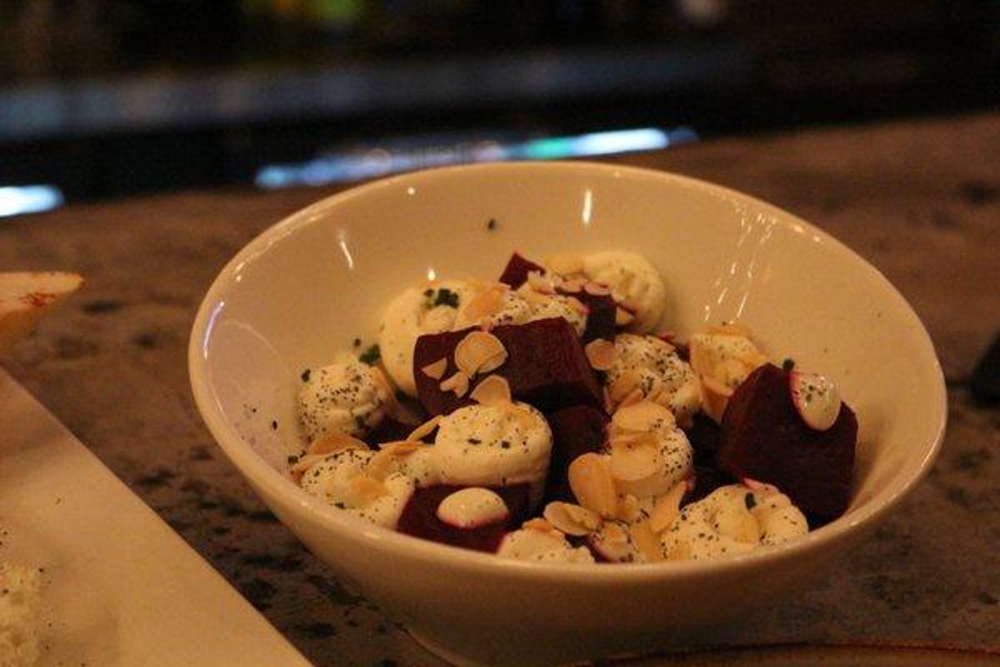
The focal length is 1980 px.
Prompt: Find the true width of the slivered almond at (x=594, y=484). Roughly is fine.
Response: ~9 millimetres

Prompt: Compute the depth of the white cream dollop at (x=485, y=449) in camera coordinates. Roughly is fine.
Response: ~409 millimetres

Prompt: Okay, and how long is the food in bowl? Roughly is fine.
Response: ~120 millimetres

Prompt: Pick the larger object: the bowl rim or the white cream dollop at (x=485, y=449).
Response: the bowl rim

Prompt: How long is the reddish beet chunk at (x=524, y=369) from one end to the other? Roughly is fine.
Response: ~39 millimetres

